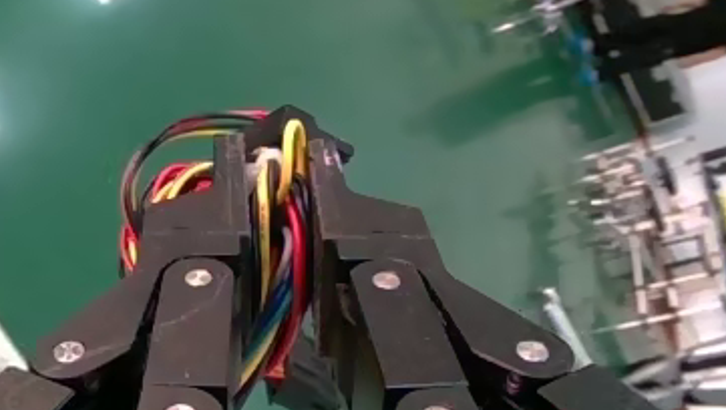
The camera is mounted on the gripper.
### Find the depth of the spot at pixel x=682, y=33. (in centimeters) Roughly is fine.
About 563 cm.

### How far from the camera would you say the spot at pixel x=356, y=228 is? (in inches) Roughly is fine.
About 5 in.

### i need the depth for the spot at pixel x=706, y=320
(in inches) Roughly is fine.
About 196 in.

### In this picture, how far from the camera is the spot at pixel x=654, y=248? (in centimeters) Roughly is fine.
About 536 cm.

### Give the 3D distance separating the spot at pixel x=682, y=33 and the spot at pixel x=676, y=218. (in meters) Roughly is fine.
About 1.15 m.

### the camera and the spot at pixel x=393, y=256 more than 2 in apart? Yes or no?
Yes.

